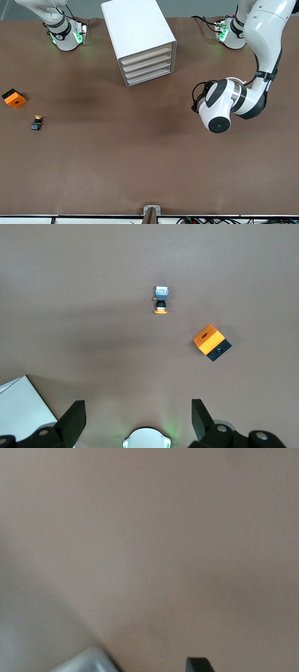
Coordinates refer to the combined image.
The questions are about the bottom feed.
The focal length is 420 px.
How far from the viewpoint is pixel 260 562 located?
272 millimetres

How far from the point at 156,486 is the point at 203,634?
11.9 cm

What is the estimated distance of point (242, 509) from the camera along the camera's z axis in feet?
0.852

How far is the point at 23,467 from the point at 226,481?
18.7 cm

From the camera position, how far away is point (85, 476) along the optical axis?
0.319 m

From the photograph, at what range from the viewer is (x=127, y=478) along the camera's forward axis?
296 millimetres

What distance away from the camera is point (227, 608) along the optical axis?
305mm

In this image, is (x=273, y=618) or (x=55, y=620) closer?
(x=273, y=618)

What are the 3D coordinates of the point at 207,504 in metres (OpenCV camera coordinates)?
(0.035, -0.036, 0.271)

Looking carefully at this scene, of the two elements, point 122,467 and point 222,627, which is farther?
point 222,627

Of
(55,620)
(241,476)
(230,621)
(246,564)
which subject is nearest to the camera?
(241,476)

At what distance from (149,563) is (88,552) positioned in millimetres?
63

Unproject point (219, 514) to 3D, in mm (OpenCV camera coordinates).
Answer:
(43, -29, 270)

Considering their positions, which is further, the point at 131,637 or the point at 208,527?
the point at 131,637

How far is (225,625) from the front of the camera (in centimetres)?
31.3

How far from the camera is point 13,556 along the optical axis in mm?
432

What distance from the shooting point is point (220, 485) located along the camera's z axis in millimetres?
260

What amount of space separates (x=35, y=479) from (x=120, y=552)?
99mm

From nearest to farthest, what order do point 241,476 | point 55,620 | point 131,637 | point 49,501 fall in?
1. point 241,476
2. point 49,501
3. point 131,637
4. point 55,620

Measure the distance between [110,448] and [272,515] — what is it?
0.117 meters

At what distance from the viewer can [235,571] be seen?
0.285 m

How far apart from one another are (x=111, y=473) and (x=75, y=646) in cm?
21.8

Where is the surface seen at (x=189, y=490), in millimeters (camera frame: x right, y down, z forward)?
(25, -45, 273)
